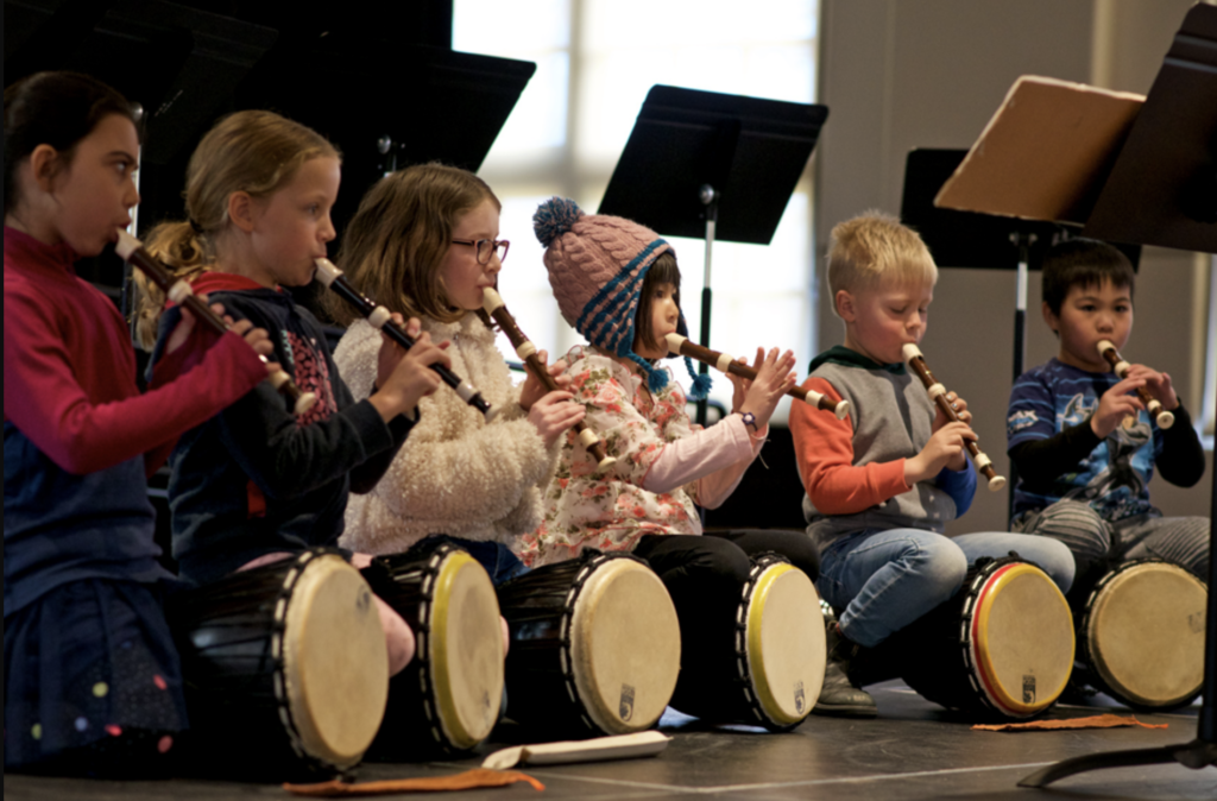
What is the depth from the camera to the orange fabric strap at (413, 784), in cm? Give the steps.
Opposite edges: (283, 786), (535, 777)
Actual size parallel to the image plane ≈ 34.1 cm
Size in the image = √((535 - 283)² + (786 - 777)²) = 252 px
Focal length ≈ 2610 px
Distance = focal length × actual size / size in the image = 2610 × 34.1 / 252 = 353.2 cm
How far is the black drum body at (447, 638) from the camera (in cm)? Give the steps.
Opposite edges: (430, 544), (438, 756)
Actual size parallel to the image plane ≈ 33.1 cm
Size in the image = √((438 - 430)² + (756 - 544)²) = 212 px
Distance = focal length × actual size / size in the image = 2610 × 33.1 / 212 = 407.5 cm
